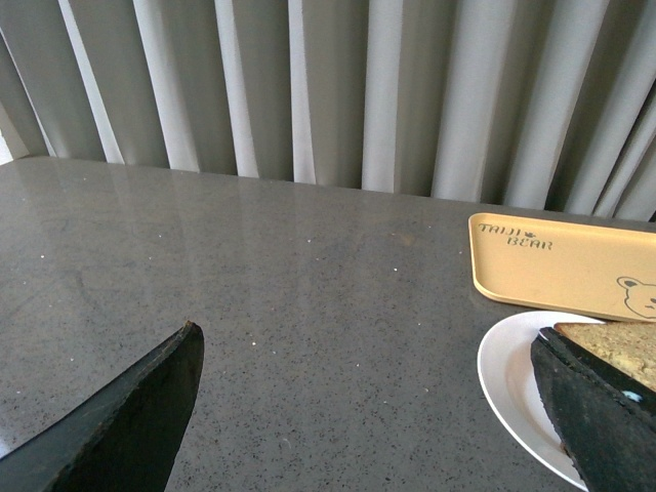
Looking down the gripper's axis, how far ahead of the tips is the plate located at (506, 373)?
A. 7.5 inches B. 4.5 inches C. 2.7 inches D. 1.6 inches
A.
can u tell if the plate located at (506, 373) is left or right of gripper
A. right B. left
A.
